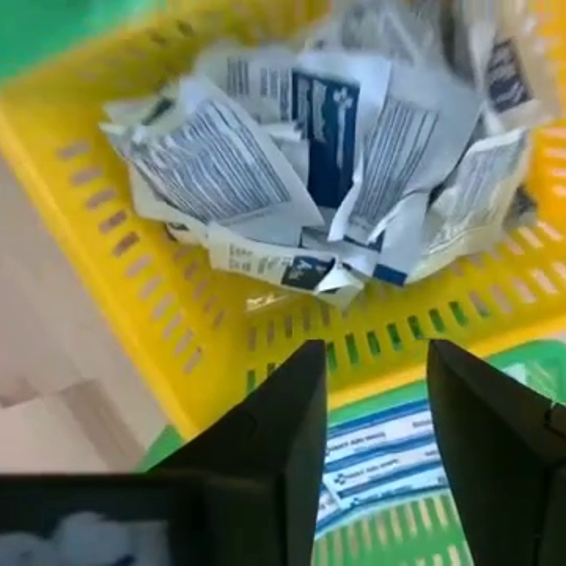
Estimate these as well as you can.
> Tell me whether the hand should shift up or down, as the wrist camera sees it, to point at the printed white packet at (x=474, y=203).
up
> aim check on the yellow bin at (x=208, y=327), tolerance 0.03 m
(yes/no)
No
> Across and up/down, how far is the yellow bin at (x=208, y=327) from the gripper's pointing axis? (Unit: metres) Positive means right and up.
-0.056, -0.021
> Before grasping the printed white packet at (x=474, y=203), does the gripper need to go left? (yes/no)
No
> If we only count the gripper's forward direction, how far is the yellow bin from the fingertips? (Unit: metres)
0.062
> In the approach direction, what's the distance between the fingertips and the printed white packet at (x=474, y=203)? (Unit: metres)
0.054
